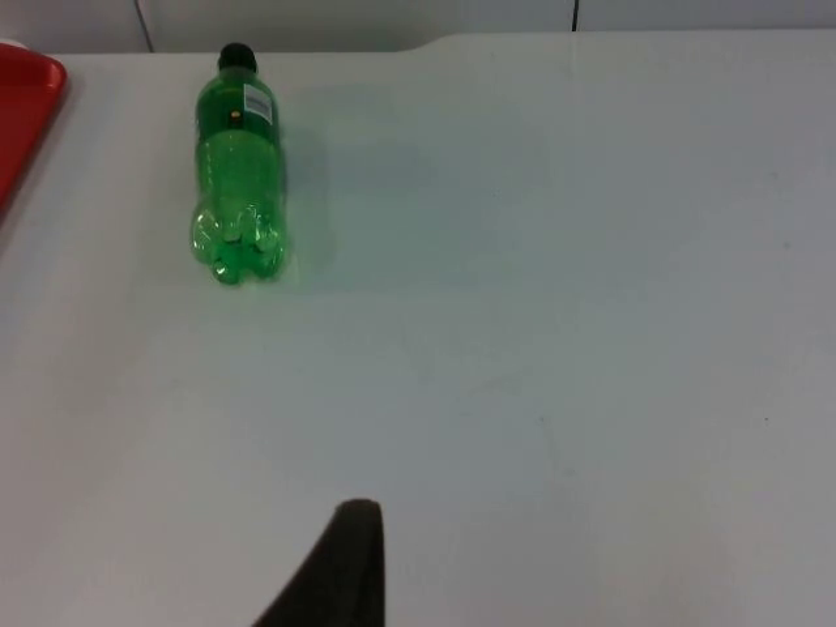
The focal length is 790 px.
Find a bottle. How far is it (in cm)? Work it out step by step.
Pixel: (239, 234)
Opposite edges: (196, 163), (284, 163)
Size in the image = 284 - 196 = 88 px
True size: about 6.2 cm
Depth = focal length * true size / size in the image = 790 * 6.2 / 88 = 55.7 cm
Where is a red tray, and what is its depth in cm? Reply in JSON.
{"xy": [33, 79], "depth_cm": 69.8}
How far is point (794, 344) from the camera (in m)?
0.497
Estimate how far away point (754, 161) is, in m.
0.610
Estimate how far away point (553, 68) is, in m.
0.701
